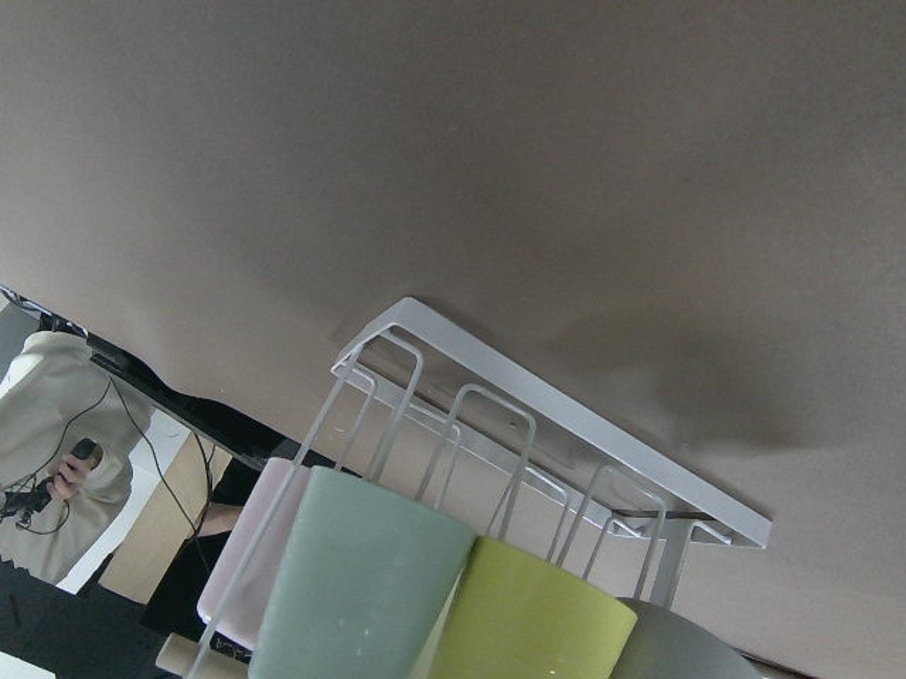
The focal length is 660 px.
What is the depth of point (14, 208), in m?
0.431
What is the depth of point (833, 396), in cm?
22.1
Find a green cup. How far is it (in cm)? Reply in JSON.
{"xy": [373, 562], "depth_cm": 24.2}
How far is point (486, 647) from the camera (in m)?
0.252
